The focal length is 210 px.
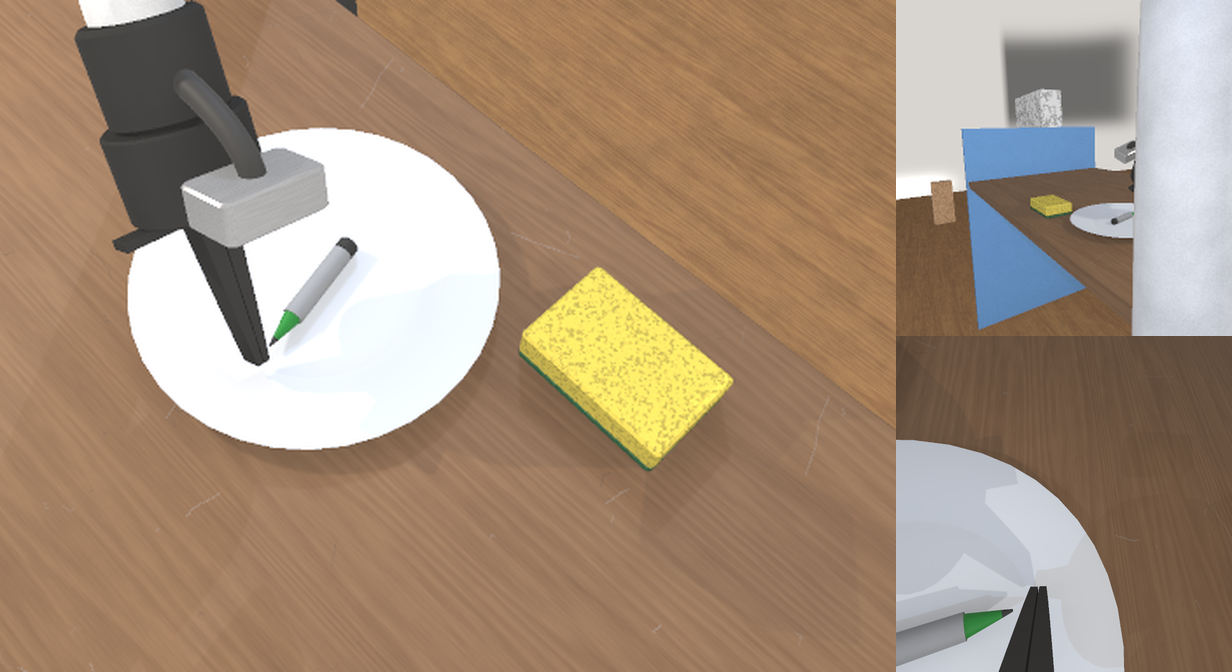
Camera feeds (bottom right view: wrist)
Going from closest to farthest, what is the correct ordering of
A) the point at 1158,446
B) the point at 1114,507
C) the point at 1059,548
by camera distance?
the point at 1059,548 → the point at 1114,507 → the point at 1158,446

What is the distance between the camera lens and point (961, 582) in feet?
0.398

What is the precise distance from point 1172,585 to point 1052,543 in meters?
0.109

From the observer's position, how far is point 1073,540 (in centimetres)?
14.3

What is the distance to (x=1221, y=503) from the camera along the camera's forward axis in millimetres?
231

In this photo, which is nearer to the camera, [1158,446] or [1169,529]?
[1169,529]

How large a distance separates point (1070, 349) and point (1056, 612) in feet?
0.928

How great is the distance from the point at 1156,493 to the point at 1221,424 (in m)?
0.198

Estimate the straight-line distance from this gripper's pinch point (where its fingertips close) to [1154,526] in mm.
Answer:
124

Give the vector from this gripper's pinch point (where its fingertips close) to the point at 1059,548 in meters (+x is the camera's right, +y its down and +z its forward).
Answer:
(0.012, -0.023, 0.021)

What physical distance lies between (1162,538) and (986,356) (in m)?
0.241

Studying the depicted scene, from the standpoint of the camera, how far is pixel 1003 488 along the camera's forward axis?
143mm

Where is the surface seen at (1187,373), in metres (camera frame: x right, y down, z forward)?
(0.195, -0.206, 0.327)

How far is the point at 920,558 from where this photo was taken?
11.9 cm

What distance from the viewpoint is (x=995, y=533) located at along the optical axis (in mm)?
136

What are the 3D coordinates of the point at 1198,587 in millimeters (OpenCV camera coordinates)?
(116, 71, 178)

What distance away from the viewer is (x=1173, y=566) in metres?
0.178

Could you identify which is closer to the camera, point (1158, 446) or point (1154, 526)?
point (1154, 526)

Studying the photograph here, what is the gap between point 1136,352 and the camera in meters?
0.301

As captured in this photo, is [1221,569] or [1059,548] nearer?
[1059,548]

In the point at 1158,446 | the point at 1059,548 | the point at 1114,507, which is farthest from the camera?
the point at 1158,446

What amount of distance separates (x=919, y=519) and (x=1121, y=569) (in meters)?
0.144

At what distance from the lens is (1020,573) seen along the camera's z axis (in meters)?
0.133

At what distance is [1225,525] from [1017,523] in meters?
0.217

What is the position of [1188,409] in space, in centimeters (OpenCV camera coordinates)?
(17.2, -13.0, 28.6)
